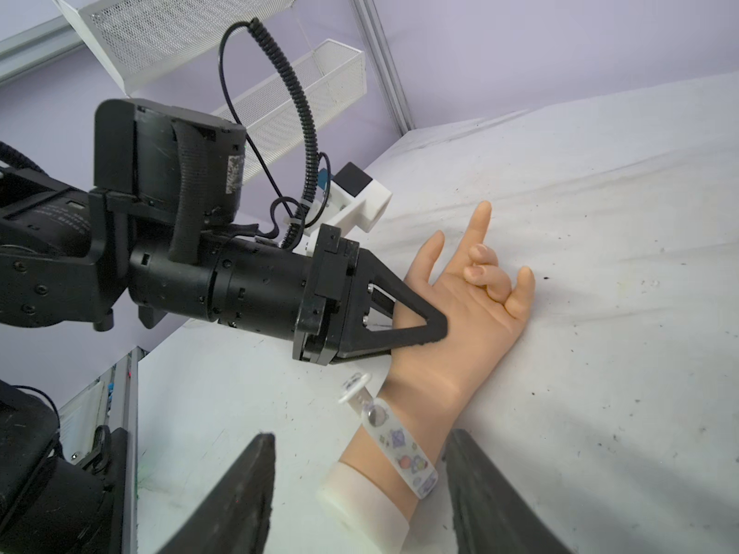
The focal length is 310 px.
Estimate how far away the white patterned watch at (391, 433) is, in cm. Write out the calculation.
Physical span ≈ 7.0 cm
Opposite edges: (348, 381), (434, 486)
Apparent span = √((434 − 348)² + (486 − 381)²) = 136 px
Distance = focal length × physical span / apparent span = 310 × 7.0 / 136 = 16.0 cm
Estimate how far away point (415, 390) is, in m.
0.194
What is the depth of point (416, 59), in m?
0.648
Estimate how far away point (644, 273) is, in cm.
22.2
